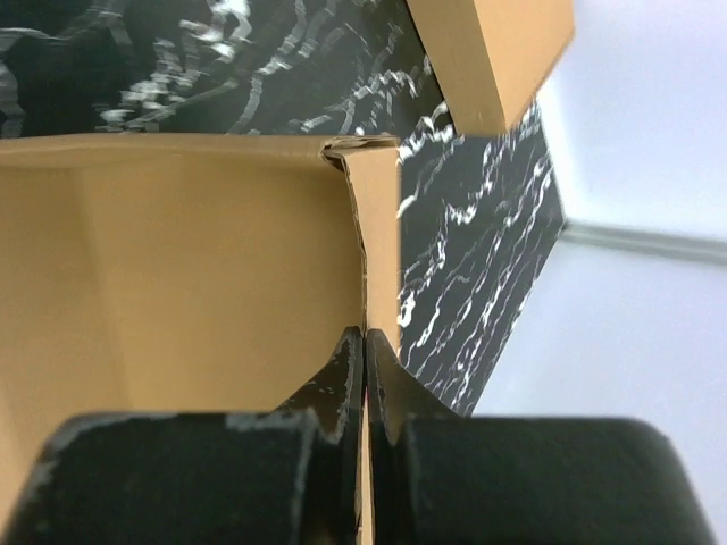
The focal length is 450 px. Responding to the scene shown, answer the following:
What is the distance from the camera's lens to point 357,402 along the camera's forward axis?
87 millimetres

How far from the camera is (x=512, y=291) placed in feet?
2.186

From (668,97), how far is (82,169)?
0.618 m

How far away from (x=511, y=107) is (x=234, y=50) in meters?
0.270

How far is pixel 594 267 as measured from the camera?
76.1 centimetres

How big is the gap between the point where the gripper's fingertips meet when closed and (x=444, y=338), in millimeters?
414

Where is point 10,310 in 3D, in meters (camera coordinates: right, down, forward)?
(-0.180, 0.017, 0.222)

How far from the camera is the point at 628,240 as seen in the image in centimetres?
75.0

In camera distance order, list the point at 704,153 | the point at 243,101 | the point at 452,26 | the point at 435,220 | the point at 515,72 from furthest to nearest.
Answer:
the point at 704,153, the point at 435,220, the point at 515,72, the point at 452,26, the point at 243,101

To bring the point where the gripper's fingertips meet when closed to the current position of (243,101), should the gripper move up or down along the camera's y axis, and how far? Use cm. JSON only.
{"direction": "up", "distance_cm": 13.7}

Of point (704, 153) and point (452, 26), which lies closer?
point (452, 26)

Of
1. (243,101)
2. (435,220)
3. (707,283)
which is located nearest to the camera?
(243,101)

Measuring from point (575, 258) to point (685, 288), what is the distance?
173 millimetres

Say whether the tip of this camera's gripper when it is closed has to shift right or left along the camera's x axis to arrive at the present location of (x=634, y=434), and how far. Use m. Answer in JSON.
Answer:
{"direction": "right", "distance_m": 0.022}

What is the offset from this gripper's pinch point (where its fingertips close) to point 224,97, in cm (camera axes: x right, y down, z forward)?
(-9.1, -13.6, 13.7)

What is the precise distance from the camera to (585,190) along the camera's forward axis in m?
0.729

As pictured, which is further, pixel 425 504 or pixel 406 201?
pixel 406 201

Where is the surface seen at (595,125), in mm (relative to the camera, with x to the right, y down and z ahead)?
(319, -213, 618)

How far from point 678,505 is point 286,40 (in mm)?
343

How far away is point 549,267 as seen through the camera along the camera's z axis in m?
0.771

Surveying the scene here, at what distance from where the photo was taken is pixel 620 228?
2.490 feet

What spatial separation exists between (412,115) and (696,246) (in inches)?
21.65

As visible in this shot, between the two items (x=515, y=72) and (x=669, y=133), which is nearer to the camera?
(x=515, y=72)

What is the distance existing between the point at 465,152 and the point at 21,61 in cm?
40.0

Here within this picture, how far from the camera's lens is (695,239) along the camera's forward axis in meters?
0.687

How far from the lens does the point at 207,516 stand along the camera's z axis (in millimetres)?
29

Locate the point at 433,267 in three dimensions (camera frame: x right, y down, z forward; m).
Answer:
(0.073, -0.011, 0.497)
